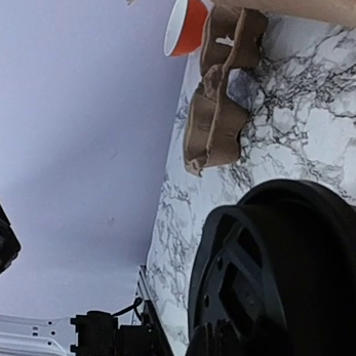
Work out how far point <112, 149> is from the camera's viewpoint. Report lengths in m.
0.706
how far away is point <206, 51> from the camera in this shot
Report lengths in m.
0.413
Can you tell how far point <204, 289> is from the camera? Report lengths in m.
0.122
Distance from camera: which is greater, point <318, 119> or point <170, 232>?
point <170, 232>
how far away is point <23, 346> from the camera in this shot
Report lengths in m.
0.490
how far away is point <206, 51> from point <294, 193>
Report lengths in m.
0.355
